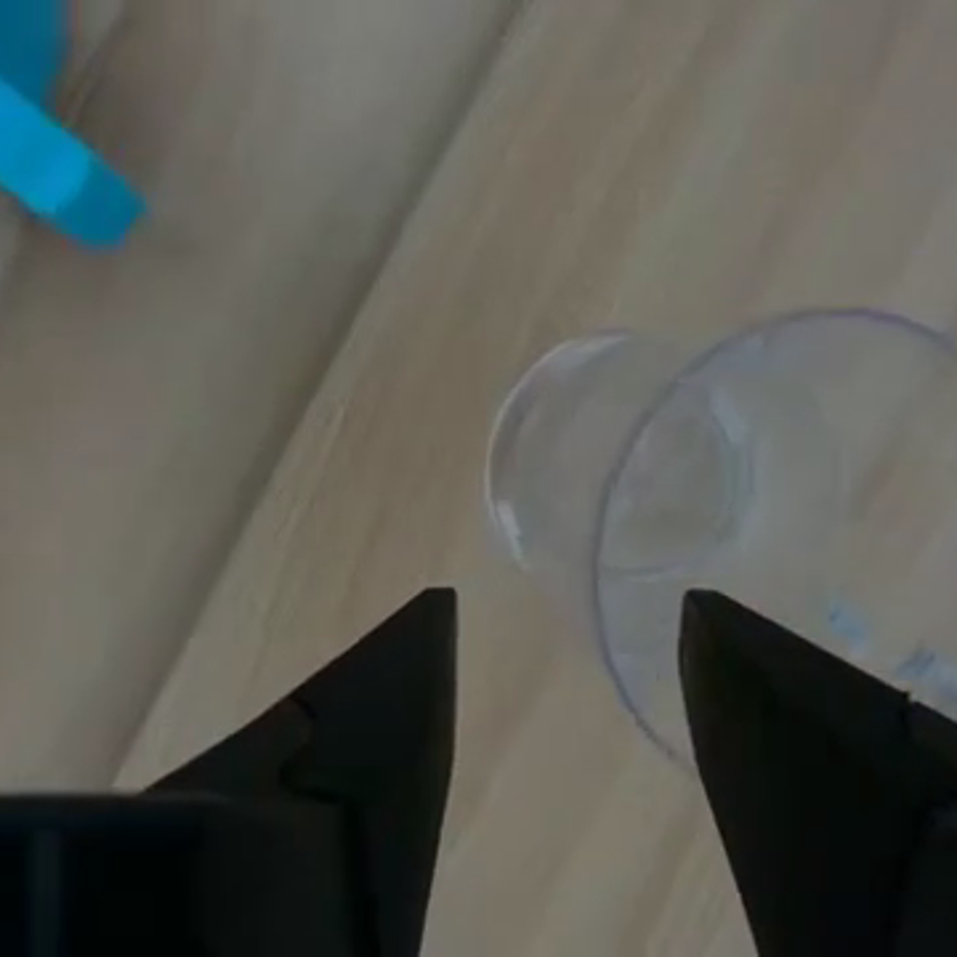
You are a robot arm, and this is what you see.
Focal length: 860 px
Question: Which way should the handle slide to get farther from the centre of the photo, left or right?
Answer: Left.

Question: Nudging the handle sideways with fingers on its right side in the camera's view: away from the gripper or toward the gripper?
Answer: Away from the gripper.

